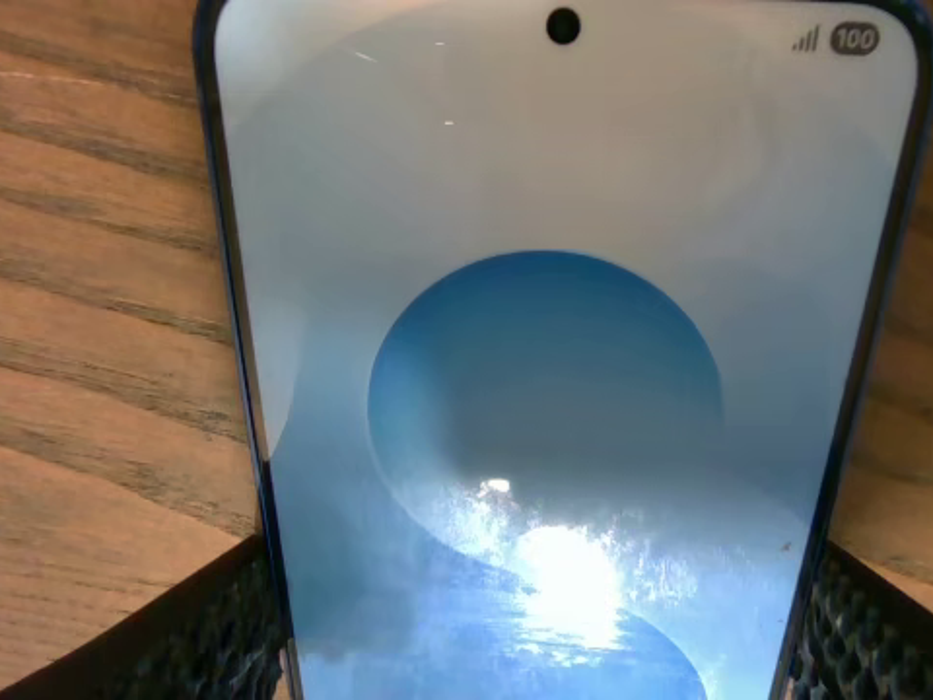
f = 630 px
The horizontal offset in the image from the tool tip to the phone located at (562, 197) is 0.003 m right.
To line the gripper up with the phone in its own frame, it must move 0.057 m up.
